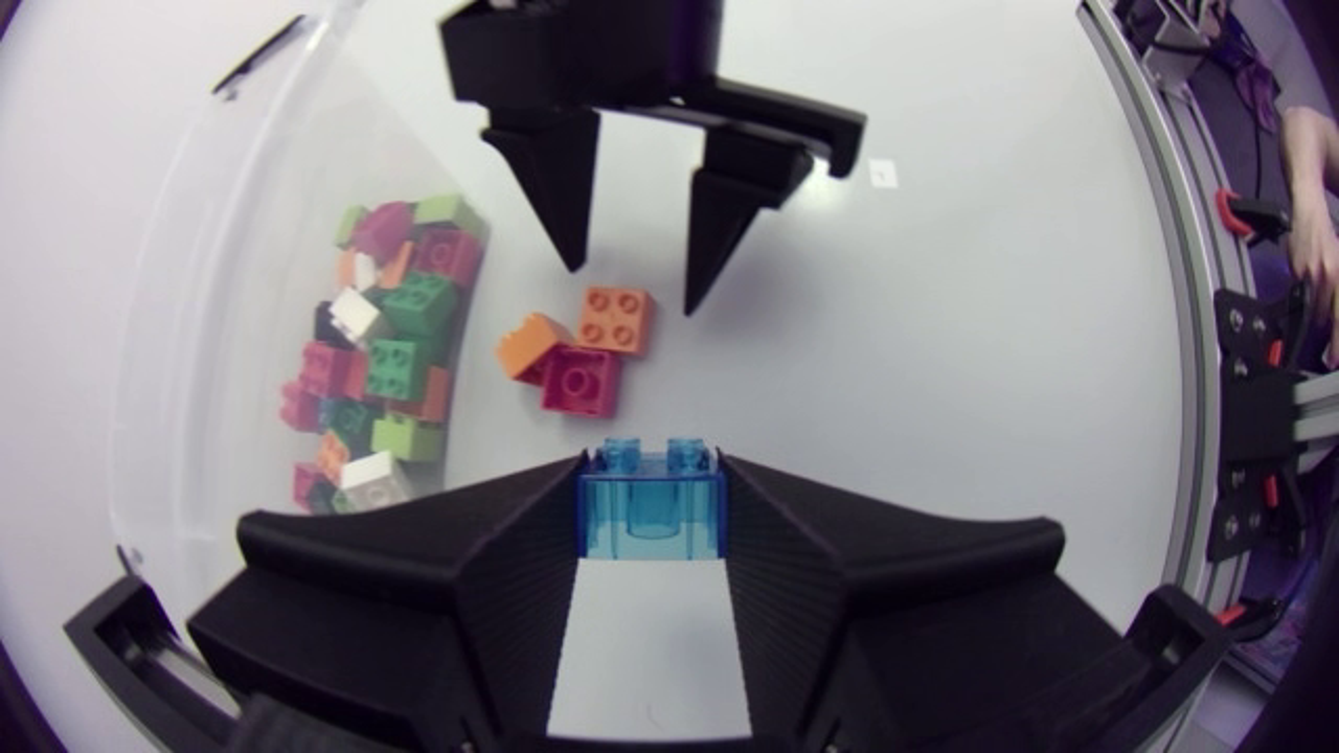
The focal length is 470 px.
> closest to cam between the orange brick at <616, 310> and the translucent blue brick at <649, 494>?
translucent blue brick
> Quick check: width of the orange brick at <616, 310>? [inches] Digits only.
1.3
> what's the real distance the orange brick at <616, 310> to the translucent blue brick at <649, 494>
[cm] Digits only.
14.5
